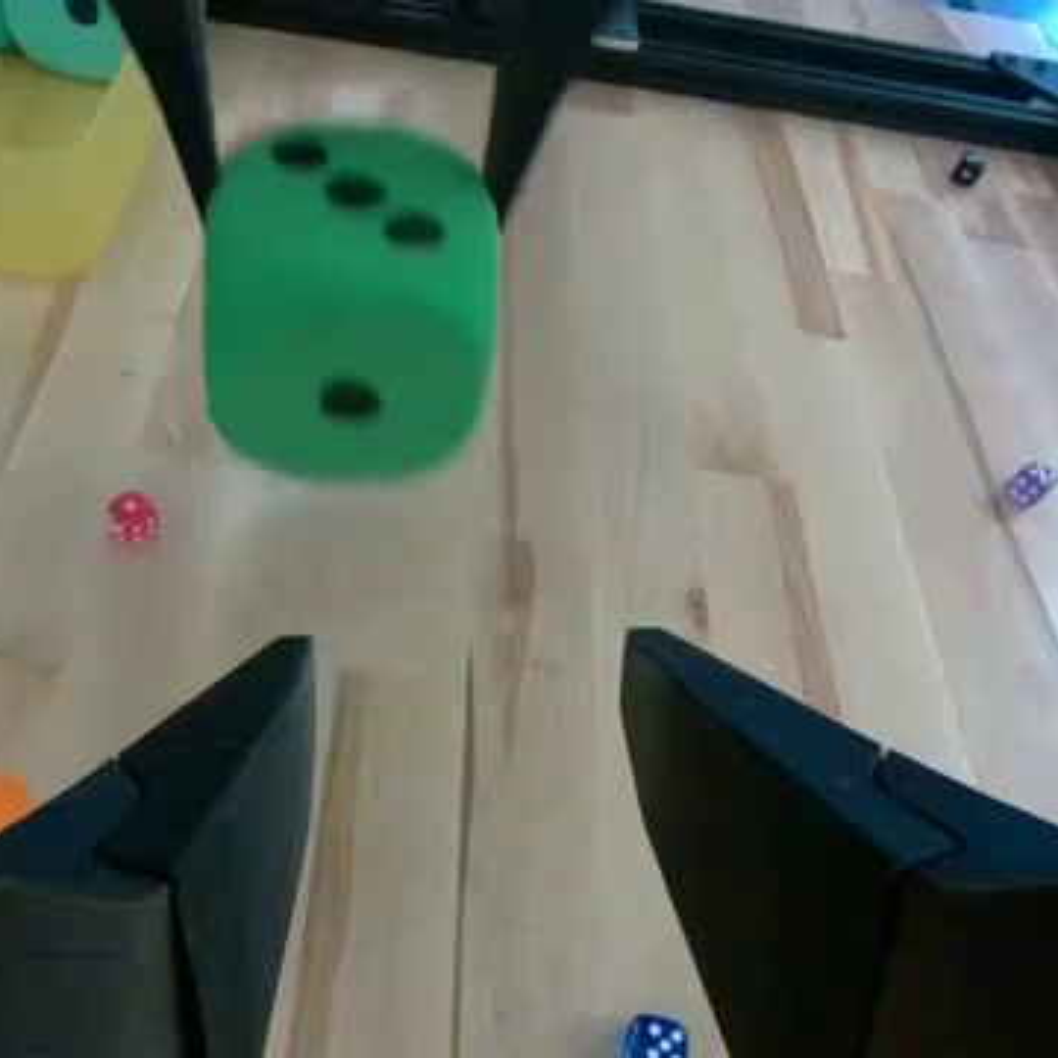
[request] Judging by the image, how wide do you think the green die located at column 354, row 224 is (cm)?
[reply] About 7.4 centimeters across.
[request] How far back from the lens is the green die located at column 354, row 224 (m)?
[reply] Maybe 0.245 meters.
